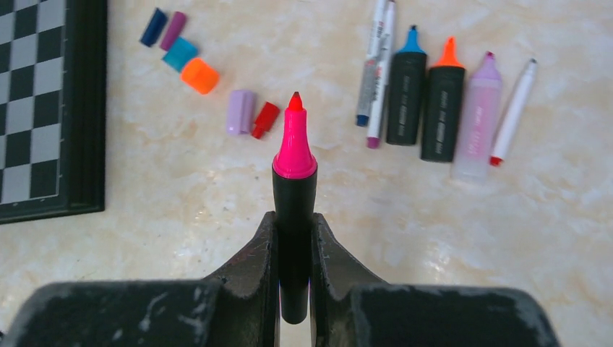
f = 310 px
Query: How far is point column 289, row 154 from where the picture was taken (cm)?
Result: Approx. 10 centimetres
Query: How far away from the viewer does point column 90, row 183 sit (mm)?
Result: Approx. 310 millimetres
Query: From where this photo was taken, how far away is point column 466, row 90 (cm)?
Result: Approx. 24 centimetres
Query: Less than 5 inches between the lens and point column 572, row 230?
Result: No
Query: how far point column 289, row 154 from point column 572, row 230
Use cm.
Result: Approx. 23 centimetres
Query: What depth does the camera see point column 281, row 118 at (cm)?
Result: Approx. 29 centimetres
